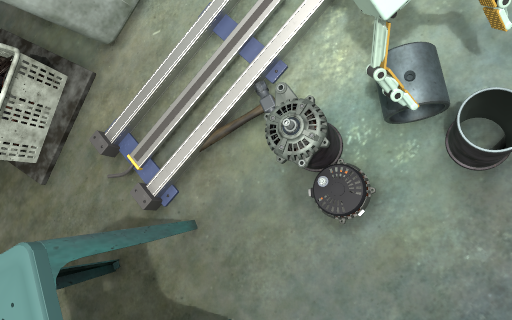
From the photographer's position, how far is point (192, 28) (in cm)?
110.3

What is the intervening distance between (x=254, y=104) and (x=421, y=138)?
41.9 centimetres

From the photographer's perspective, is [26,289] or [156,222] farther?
[156,222]

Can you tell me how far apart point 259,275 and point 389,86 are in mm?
564

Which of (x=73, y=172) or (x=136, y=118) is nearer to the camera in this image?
(x=136, y=118)

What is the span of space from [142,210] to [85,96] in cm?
43.9

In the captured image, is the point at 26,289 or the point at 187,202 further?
the point at 187,202

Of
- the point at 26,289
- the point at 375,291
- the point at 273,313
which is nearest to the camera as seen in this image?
the point at 26,289

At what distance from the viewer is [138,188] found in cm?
106.2

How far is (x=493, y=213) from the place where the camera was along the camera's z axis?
79.8 cm

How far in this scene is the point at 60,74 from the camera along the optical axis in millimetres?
1255

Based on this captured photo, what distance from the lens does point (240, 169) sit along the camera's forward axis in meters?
1.02

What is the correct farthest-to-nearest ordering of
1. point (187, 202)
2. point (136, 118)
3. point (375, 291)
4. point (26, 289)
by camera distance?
point (136, 118) → point (187, 202) → point (375, 291) → point (26, 289)

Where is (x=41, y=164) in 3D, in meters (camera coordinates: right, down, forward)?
(-0.694, 0.015, 1.269)

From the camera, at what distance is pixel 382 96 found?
0.82 m

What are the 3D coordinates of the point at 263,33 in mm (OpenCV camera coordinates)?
(20, -342, 1060)

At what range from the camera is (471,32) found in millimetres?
865

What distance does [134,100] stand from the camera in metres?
1.14

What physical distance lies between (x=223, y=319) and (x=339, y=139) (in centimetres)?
53.0

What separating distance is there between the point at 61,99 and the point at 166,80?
41.0cm

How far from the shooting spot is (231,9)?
1104 mm

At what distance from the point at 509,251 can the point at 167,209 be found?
81.3cm

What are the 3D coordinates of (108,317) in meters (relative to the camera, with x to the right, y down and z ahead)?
(-0.418, 0.446, 1.110)
